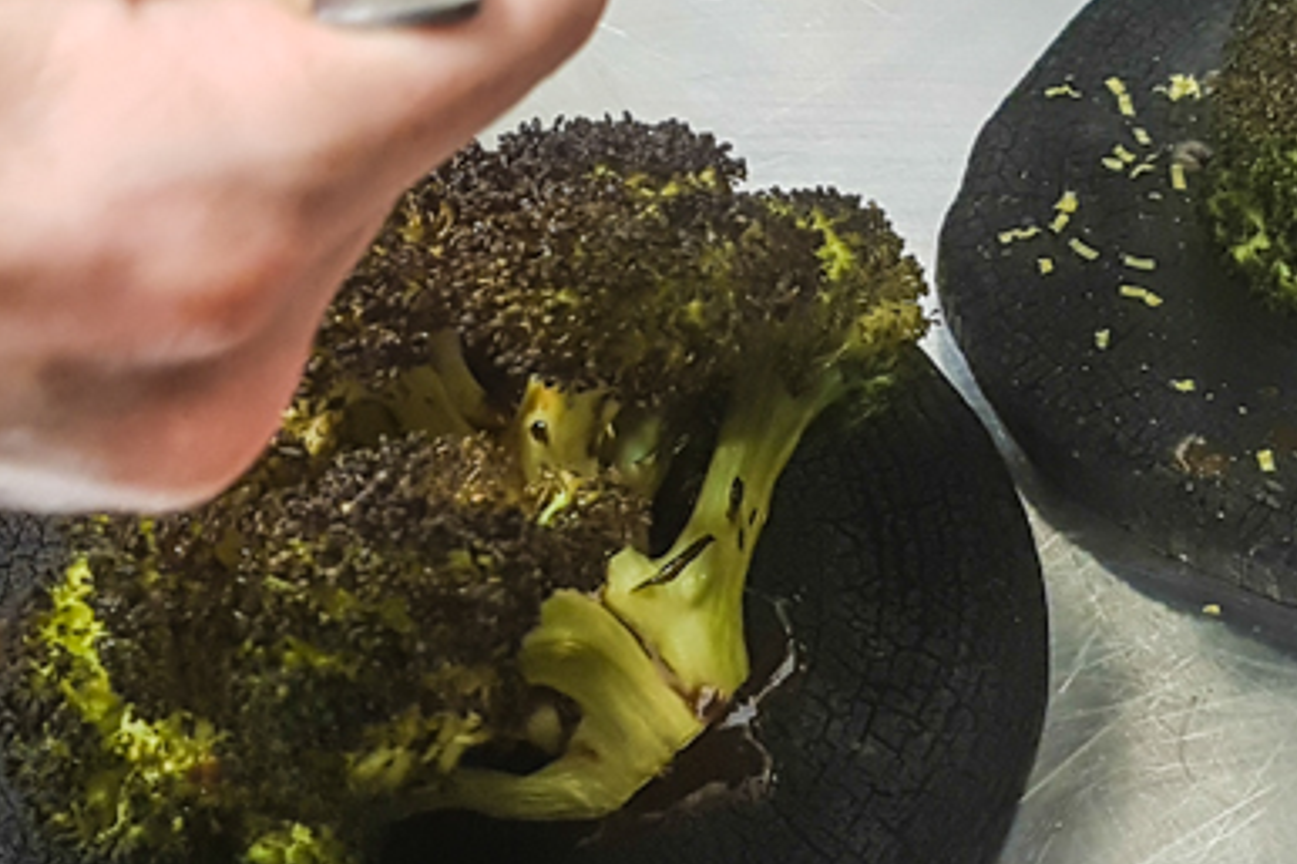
Operator: What's the physical length of the charred broccoli floret at (465, 526)? Use inches. Round it. Spell it out.
Robot: seven inches
